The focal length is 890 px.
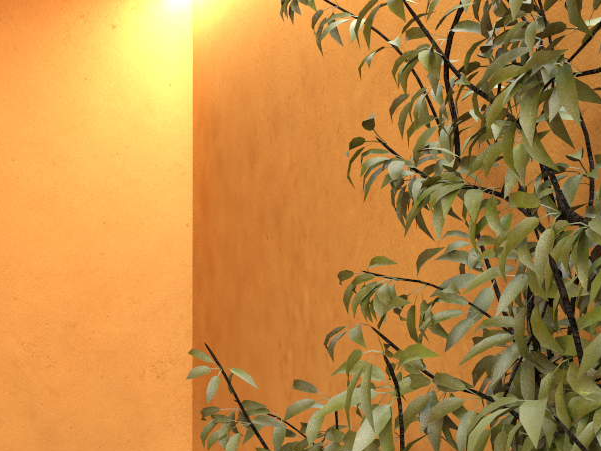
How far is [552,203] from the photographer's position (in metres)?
1.34

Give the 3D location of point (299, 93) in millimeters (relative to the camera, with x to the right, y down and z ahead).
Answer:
(-4, -446, 2994)

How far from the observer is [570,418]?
97 centimetres

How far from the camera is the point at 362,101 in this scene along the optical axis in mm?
2488

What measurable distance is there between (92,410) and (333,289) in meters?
2.24

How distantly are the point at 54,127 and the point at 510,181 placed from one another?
11.3 feet

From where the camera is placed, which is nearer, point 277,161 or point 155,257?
point 277,161

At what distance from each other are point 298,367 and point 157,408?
1784 millimetres

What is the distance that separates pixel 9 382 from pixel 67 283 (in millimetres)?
558

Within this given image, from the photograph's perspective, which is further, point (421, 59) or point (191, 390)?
point (191, 390)

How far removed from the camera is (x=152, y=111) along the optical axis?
454cm

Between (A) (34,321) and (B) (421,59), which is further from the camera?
(A) (34,321)

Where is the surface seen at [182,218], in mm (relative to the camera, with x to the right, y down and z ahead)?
(-615, -37, 4600)

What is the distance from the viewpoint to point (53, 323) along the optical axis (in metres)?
4.40

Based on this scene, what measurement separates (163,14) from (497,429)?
3.66 m

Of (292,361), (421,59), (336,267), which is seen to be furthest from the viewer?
(292,361)

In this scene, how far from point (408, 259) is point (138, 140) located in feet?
8.53

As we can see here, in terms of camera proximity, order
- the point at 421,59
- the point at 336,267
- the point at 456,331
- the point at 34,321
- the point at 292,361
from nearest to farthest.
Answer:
the point at 421,59, the point at 456,331, the point at 336,267, the point at 292,361, the point at 34,321

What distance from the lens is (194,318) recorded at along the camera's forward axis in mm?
4583

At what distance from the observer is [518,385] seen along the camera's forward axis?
130 cm

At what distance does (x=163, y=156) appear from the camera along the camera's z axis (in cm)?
456

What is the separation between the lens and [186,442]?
4.63 meters

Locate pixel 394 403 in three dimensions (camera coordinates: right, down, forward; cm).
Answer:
(24, 46, 230)
